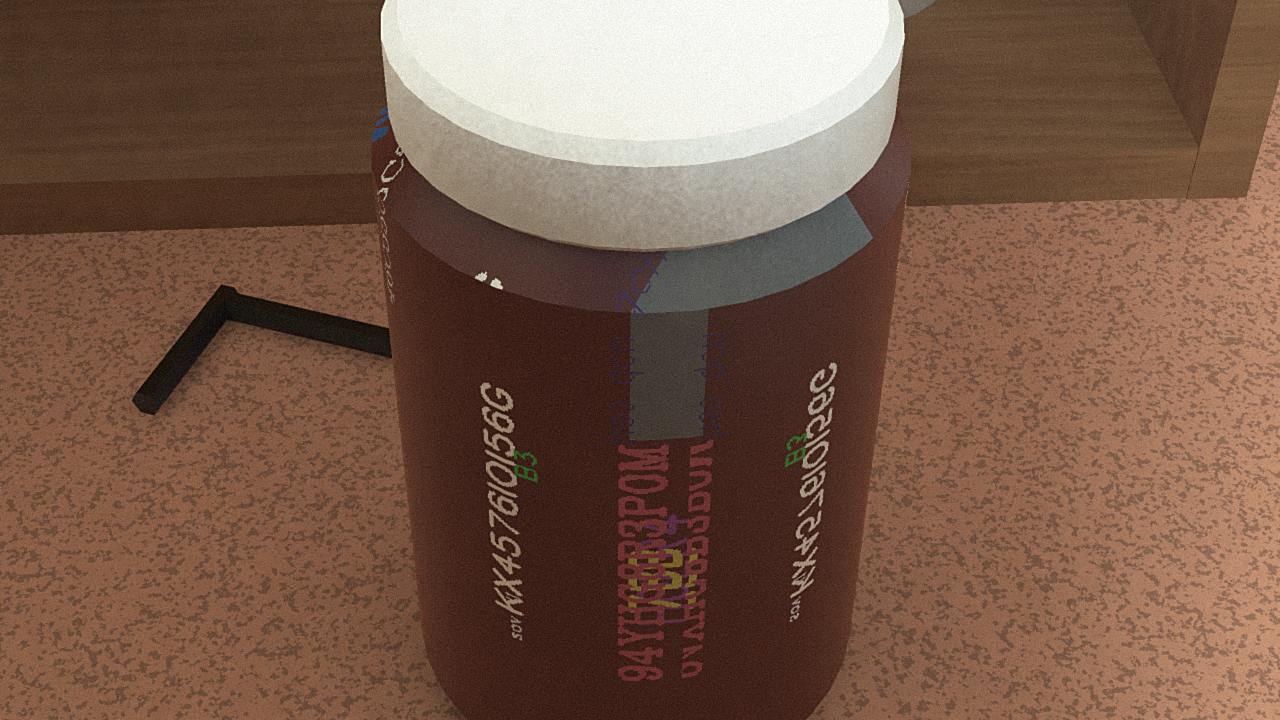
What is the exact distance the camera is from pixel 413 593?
298 mm

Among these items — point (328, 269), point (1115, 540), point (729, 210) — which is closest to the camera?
point (729, 210)

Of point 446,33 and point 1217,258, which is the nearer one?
point 446,33

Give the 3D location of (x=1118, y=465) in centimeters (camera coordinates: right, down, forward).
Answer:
(8.3, 1.8, 32.2)

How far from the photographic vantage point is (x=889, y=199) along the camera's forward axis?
0.721 ft

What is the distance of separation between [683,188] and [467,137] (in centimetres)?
2.4

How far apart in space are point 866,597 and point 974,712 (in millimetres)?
27

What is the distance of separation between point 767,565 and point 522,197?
0.215 ft

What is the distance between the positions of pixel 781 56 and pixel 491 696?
10.5 cm

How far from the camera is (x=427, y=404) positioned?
0.765ft

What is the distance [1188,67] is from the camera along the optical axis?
37.5 centimetres

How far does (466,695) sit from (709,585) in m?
0.050

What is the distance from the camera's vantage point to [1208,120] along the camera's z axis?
36.6cm

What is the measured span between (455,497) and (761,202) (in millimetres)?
63

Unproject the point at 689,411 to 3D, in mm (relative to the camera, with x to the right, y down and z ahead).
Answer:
(6, 6, 216)

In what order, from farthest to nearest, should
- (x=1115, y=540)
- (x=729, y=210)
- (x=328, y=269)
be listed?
1. (x=328, y=269)
2. (x=1115, y=540)
3. (x=729, y=210)

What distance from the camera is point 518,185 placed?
20.1 centimetres

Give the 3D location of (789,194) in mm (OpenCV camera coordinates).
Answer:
(16, -18, 203)

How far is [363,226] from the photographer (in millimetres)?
370

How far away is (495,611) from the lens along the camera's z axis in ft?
0.815

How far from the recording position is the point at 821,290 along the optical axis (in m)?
0.213

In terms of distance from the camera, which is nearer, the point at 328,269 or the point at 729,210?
the point at 729,210
